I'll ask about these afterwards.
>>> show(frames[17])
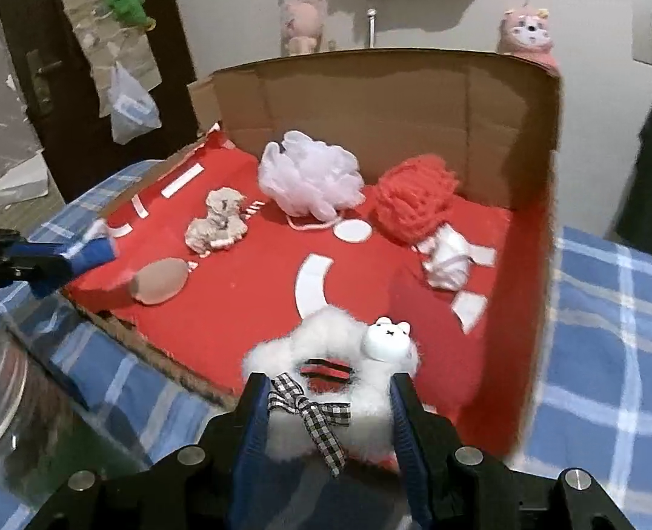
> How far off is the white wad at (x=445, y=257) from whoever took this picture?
Roughly 9.6 in from the viewpoint.
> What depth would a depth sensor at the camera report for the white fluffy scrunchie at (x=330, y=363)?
Looks like 4.8 in.
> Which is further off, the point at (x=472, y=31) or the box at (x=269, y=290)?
The point at (x=472, y=31) is further away.
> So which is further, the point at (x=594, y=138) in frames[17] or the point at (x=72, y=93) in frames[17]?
The point at (x=72, y=93) in frames[17].
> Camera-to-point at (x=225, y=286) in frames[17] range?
Maybe 11.3 in.
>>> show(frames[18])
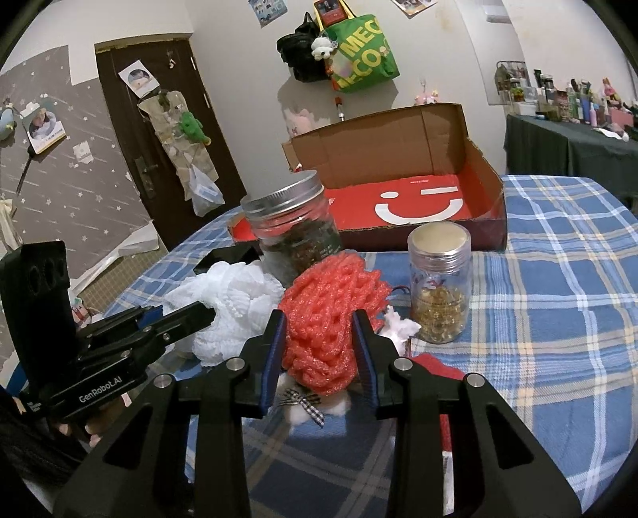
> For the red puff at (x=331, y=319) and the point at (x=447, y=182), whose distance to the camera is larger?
Looks like the point at (x=447, y=182).
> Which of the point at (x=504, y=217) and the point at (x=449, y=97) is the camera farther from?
The point at (x=449, y=97) is more distant.
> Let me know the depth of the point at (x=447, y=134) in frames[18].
It's 14.1 in away.
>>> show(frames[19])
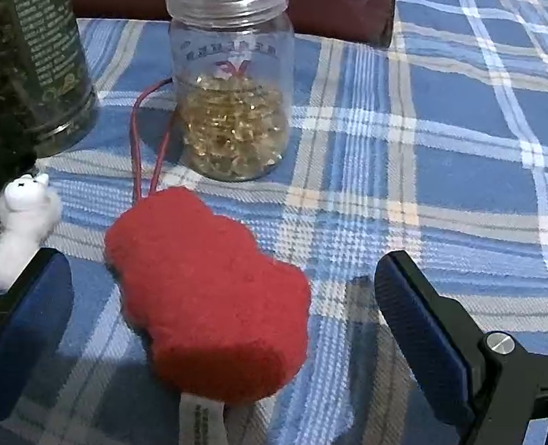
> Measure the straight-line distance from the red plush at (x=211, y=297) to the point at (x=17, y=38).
About 4.5 in, straight-line.
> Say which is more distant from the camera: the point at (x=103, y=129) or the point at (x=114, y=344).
The point at (x=103, y=129) is farther.
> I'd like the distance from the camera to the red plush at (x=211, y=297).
Estimated at 3.8 in.
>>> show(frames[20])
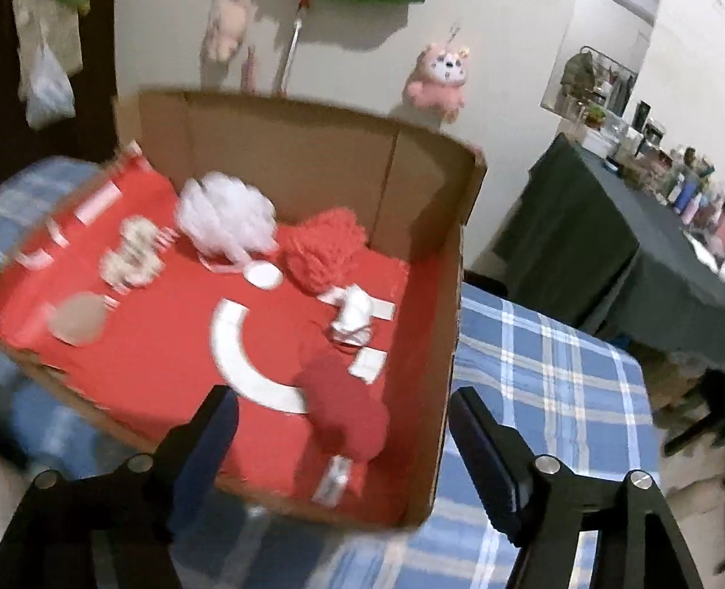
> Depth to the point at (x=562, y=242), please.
Looks like 31.5 in.
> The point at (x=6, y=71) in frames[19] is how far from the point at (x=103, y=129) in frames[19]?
2.1 in or so.
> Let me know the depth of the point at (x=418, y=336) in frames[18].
The point at (x=418, y=336) in frames[18] sits about 6.6 in away.
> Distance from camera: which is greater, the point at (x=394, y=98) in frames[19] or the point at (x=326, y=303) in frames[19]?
Looks like the point at (x=394, y=98) in frames[19].
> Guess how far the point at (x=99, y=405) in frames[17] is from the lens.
8.4 in, roughly.
